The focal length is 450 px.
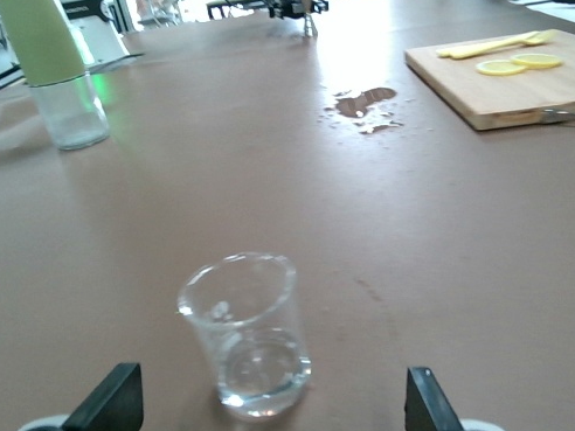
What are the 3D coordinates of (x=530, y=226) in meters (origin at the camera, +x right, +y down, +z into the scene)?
(0.160, 0.007, 0.289)

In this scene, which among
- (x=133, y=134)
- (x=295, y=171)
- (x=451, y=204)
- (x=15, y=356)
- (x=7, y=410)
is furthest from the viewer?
(x=133, y=134)

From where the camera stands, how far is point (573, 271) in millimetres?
247

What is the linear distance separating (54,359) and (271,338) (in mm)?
135

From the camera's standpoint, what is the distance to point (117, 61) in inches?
44.23

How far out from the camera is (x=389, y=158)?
0.41 meters

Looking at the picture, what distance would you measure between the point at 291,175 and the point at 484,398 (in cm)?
26.3

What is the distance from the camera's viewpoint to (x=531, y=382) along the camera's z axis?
19.3 centimetres

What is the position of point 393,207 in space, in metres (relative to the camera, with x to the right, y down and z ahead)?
(0.080, -0.006, 0.338)

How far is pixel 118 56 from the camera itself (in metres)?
1.10

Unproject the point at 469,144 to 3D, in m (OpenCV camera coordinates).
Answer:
(0.169, -0.066, 0.412)

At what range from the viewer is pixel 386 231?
1.022 ft

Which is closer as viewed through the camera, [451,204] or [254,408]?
[254,408]

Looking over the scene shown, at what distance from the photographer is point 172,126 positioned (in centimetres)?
60.1

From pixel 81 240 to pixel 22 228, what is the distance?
0.255 feet

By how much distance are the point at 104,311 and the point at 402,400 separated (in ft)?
0.62

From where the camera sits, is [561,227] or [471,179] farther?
[471,179]

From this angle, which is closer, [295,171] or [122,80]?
[295,171]

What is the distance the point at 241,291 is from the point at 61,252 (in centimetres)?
20.2

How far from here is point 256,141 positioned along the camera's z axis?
50.2 centimetres

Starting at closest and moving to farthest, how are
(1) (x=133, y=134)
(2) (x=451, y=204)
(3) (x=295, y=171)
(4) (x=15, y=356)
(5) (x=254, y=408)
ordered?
(5) (x=254, y=408)
(4) (x=15, y=356)
(2) (x=451, y=204)
(3) (x=295, y=171)
(1) (x=133, y=134)

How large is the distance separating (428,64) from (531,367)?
1.640 ft

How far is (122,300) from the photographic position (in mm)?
294
